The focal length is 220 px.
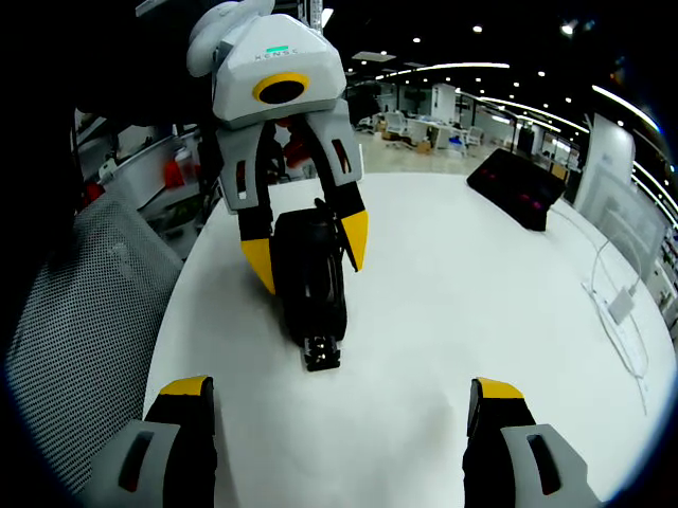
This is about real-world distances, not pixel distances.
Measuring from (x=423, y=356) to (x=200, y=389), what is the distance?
0.491 ft

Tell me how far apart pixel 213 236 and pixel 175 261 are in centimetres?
7.5

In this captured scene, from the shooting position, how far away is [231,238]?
0.300 meters

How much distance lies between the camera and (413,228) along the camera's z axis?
284mm

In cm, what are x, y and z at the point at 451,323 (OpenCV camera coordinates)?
(9.5, 4.7, 17.3)

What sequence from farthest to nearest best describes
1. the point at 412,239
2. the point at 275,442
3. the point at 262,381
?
the point at 412,239 → the point at 262,381 → the point at 275,442

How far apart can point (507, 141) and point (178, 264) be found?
6.084m

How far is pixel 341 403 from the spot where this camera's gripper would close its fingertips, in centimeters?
3.0

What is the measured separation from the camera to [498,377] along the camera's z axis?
0.427ft

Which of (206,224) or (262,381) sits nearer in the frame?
(262,381)

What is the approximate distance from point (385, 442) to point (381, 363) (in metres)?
0.060

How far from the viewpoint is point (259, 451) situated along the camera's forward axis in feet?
0.338

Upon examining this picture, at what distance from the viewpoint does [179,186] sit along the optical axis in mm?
897

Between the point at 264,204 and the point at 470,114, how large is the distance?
19.672ft

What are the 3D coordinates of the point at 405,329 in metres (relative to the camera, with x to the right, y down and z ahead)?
(0.052, 0.050, 0.174)

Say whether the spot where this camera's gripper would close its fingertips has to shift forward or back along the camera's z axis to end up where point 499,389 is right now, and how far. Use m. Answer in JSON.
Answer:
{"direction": "back", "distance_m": 0.049}

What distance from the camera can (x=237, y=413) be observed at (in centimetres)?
12.3

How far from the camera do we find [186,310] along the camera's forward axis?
0.191 m

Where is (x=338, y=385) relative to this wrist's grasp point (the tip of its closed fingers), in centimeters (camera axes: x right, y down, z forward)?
(-0.6, 2.0, 1.6)

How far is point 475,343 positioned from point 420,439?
3.60 inches

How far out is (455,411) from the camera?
0.389 ft

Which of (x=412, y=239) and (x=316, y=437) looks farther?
(x=412, y=239)

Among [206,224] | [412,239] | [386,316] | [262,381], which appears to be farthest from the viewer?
[206,224]

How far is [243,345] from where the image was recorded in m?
0.165

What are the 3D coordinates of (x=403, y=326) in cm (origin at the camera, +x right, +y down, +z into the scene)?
(5.1, 4.8, 17.6)

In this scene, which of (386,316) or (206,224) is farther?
(206,224)

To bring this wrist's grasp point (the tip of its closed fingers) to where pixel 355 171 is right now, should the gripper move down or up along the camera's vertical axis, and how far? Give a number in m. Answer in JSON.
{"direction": "up", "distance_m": 0.130}
